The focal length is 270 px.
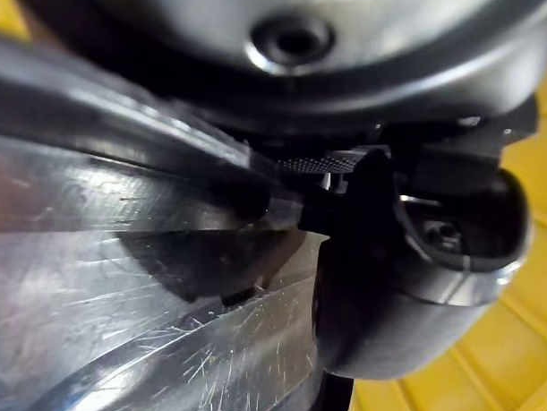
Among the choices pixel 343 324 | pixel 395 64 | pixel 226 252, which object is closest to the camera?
pixel 395 64

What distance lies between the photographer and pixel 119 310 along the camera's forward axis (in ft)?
0.224

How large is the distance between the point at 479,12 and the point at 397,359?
0.234 ft

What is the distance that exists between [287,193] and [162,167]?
0.038 metres

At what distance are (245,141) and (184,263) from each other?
0.137ft

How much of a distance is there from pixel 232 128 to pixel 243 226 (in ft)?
0.107

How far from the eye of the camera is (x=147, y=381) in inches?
3.02

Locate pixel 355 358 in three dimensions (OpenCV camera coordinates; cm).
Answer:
(2.2, 4.0, 6.7)

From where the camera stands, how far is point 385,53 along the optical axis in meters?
0.044

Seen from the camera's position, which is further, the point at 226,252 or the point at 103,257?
the point at 226,252

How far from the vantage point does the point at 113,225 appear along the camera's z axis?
0.060 metres

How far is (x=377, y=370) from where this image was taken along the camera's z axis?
0.067 meters

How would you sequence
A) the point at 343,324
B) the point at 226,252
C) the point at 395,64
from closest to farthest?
the point at 395,64, the point at 343,324, the point at 226,252

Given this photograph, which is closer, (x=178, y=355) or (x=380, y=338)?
(x=380, y=338)

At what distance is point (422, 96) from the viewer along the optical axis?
0.156 ft

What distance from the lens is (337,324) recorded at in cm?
7.0

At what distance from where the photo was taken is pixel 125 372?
72 millimetres

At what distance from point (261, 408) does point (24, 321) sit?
0.343 ft

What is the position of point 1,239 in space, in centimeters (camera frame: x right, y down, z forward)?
(-4.9, 0.6, 5.0)

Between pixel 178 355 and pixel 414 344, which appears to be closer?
pixel 414 344

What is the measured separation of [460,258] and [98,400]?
0.301 feet

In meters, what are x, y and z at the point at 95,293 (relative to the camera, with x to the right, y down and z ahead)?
(-0.041, 0.020, 0.064)

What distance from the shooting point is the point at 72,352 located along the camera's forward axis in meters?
0.062
